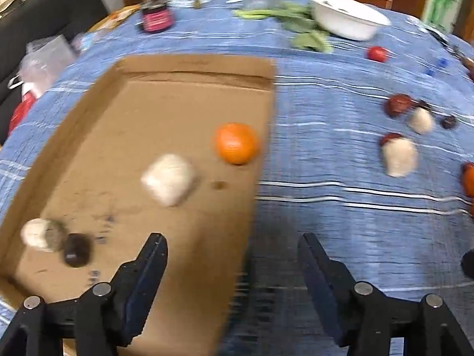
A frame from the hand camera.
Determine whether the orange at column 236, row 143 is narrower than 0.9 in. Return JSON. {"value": false}
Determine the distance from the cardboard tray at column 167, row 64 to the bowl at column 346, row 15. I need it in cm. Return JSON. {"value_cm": 28}
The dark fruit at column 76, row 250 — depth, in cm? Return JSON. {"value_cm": 16}
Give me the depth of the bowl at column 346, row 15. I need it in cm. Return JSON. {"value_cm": 32}
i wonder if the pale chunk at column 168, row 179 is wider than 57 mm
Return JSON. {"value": false}
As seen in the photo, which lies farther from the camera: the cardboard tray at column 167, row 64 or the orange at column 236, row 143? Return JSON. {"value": "cardboard tray"}
